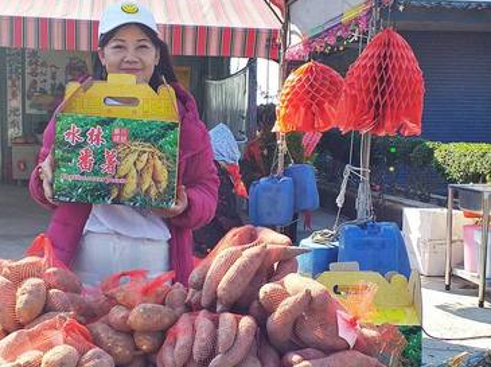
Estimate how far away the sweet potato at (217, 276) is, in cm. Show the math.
Opposite edges: (237, 246), (202, 306)
Physical size ≈ 18.8 cm
Size in pixels = sqrt((237 - 202)^2 + (306 - 246)^2) = 69 px
Focal length ≈ 760 px
Depth = focal length * physical size / size in pixels = 760 * 18.8 / 69 = 207.1 cm
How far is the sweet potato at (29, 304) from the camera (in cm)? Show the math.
Opposite edges: (29, 278), (25, 325)
Physical size ≈ 12.1 cm
Size in pixels = sqrt((29 - 25)^2 + (325 - 278)^2) = 47 px
Depth = focal length * physical size / size in pixels = 760 * 12.1 / 47 = 195.7 cm
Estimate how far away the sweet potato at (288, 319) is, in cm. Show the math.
Opposite edges: (304, 289), (282, 350)
Physical size ≈ 15.9 cm
Size in pixels = sqrt((304 - 282)^2 + (350 - 289)^2) = 65 px
Depth = focal length * physical size / size in pixels = 760 * 15.9 / 65 = 185.9 cm
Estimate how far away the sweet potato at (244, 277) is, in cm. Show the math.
Opposite edges: (258, 244), (219, 310)
Physical size ≈ 19.8 cm
Size in pixels = sqrt((258 - 219)^2 + (310 - 244)^2) = 77 px
Depth = focal length * physical size / size in pixels = 760 * 19.8 / 77 = 195.4 cm
